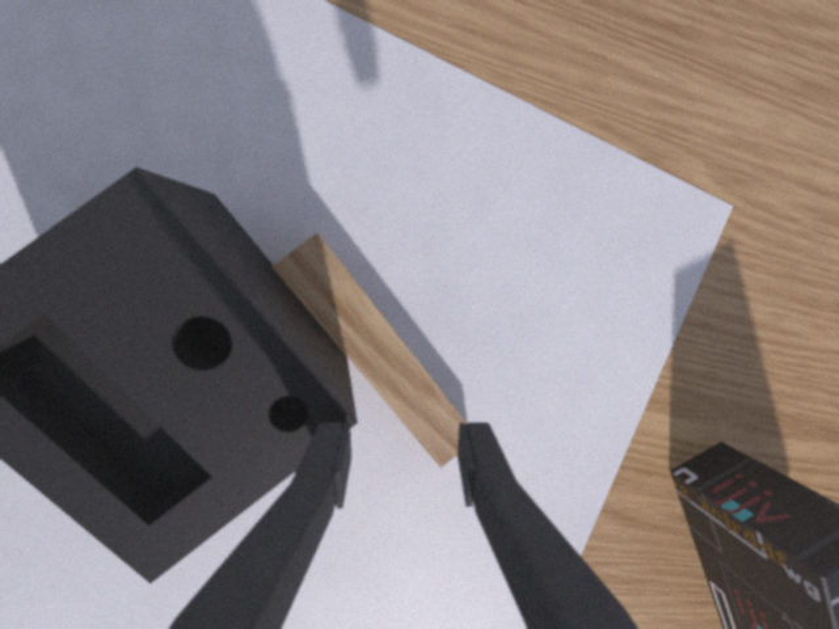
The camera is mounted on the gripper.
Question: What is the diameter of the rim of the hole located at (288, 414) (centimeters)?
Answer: 1

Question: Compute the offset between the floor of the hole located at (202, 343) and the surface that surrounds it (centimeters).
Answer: 2

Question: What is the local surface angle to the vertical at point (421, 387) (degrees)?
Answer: 90

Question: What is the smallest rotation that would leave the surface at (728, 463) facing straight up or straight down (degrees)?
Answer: 90

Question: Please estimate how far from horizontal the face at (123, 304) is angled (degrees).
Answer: 0

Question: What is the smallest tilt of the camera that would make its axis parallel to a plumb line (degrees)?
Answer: 16

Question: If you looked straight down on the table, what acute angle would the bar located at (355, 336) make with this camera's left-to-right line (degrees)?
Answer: 54

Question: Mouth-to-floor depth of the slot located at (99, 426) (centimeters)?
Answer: 1

